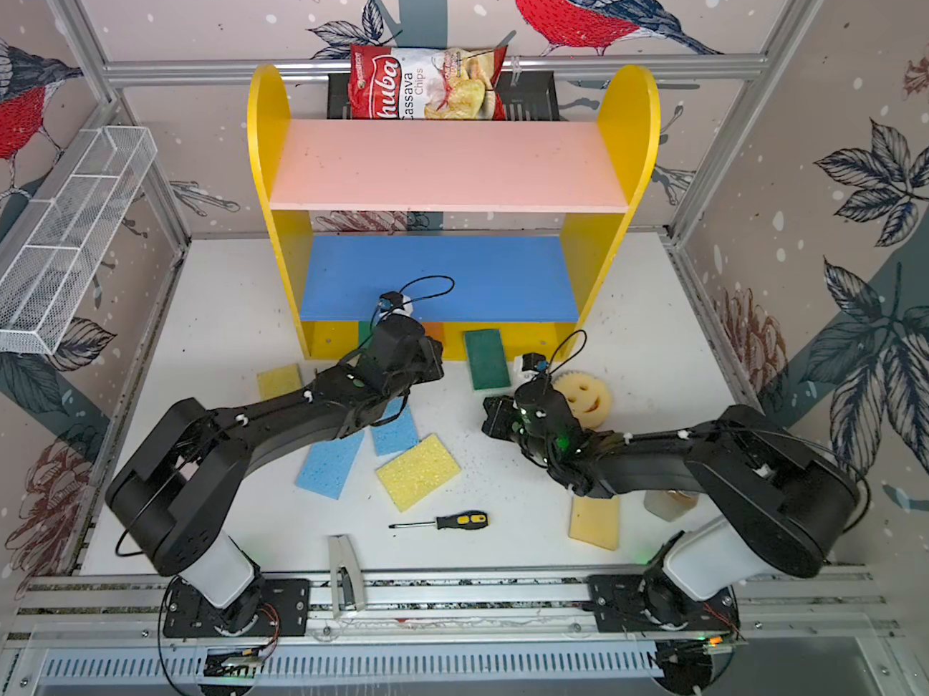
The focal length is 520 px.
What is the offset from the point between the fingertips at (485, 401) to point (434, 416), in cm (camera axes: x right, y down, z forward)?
-9.0, 3.0, 1.3
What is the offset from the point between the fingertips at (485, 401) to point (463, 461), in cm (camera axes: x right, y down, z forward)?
-4.4, 9.3, -4.1
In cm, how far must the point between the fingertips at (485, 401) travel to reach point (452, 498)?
17.4
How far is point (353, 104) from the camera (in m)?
0.912
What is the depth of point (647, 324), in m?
1.069
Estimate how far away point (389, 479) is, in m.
0.854
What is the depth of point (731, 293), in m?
1.087
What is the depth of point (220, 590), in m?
0.604
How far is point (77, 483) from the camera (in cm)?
89.1
